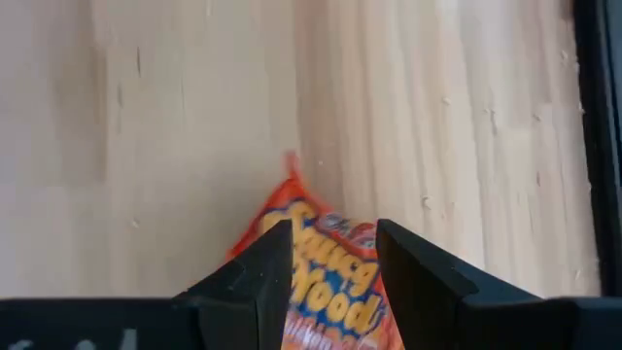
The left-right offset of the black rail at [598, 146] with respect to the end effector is 0.258 metres to the right.
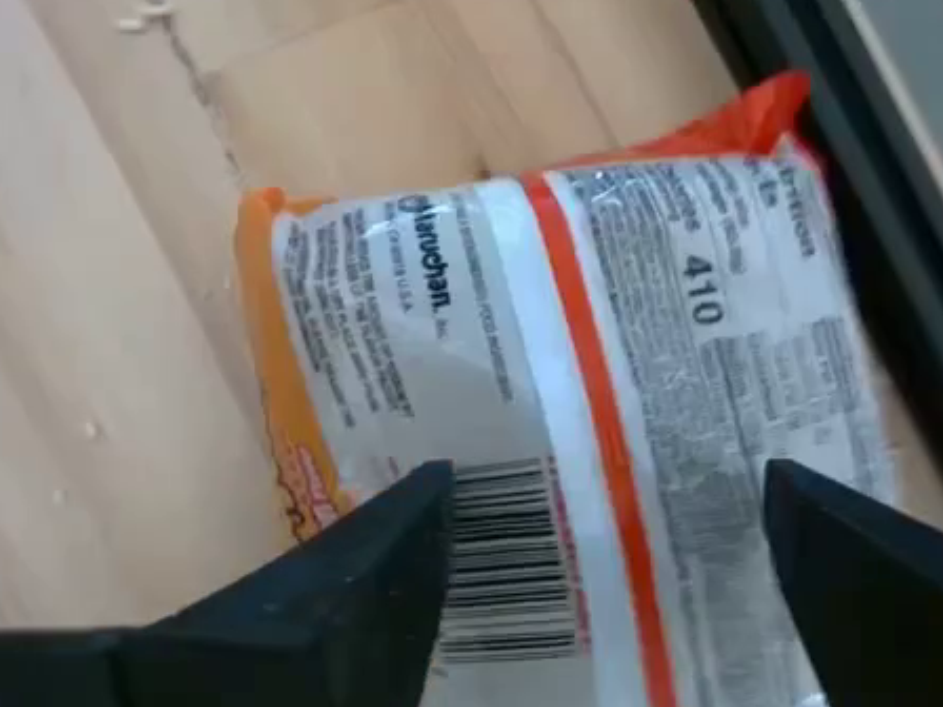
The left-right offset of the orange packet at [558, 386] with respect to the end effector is 0.009 metres to the left.
